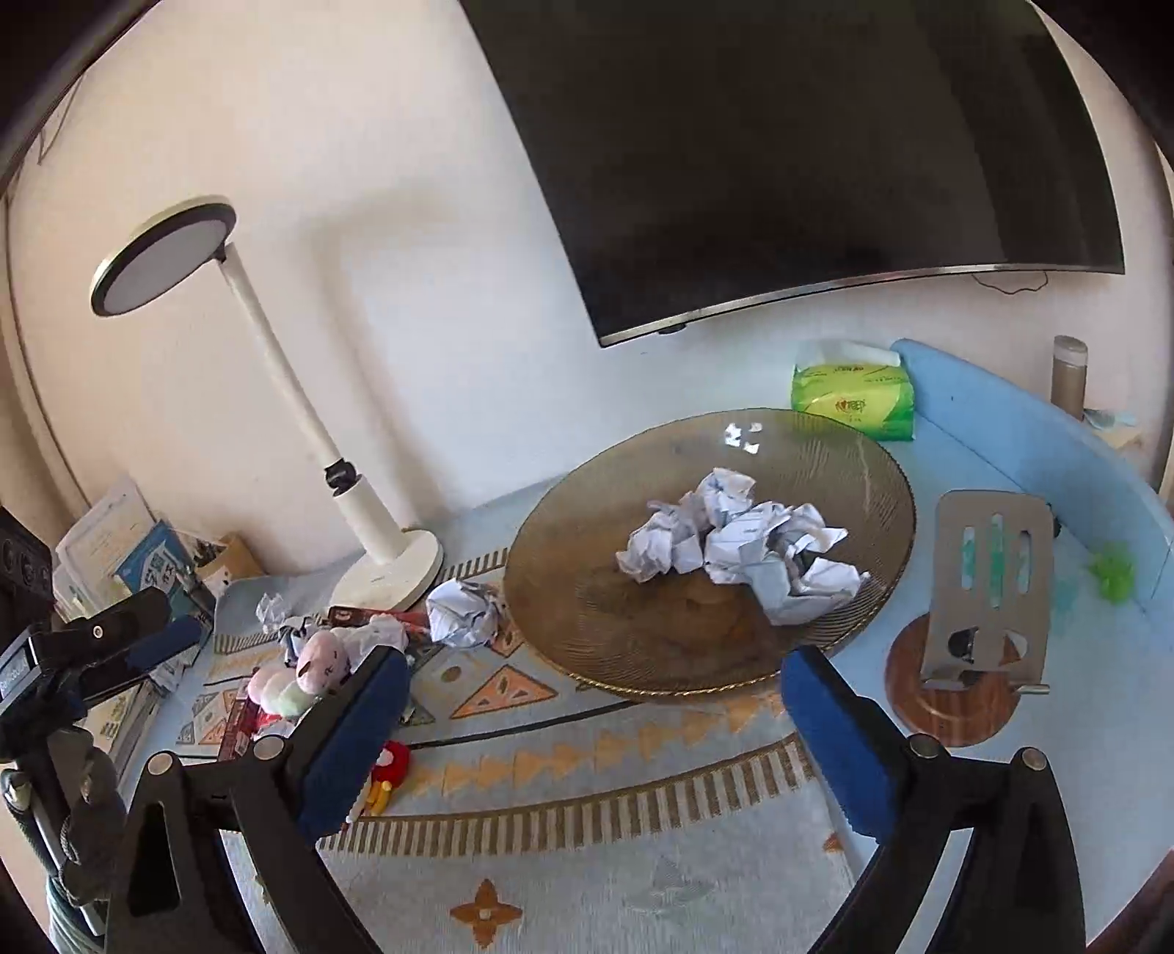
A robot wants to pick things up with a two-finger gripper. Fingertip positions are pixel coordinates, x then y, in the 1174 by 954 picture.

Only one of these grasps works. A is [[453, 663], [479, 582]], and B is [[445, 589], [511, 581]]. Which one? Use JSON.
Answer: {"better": "A", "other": "misses"}

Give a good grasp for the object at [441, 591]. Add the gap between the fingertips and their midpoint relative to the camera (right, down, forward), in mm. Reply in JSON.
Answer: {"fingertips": [[429, 624], [500, 614]], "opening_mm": 72, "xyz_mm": [-103, 80, 347]}

